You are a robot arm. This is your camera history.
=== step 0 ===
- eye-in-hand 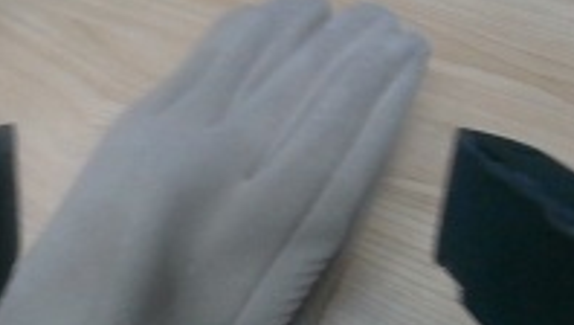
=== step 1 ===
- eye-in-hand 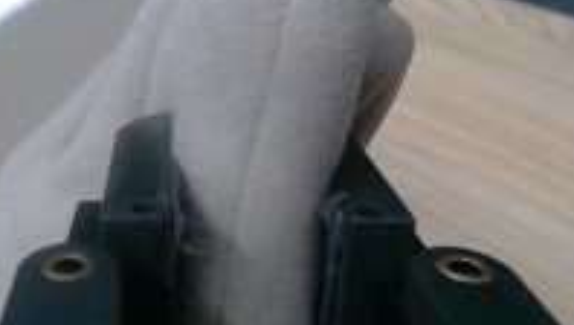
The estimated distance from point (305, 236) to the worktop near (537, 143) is 12 inches.
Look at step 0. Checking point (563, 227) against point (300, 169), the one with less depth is point (563, 227).
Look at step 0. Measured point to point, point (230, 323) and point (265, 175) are 2 inches apart.
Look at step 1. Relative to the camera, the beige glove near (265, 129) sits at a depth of 3 inches.
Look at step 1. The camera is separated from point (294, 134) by 3 inches.
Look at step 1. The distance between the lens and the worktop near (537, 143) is 14 inches.
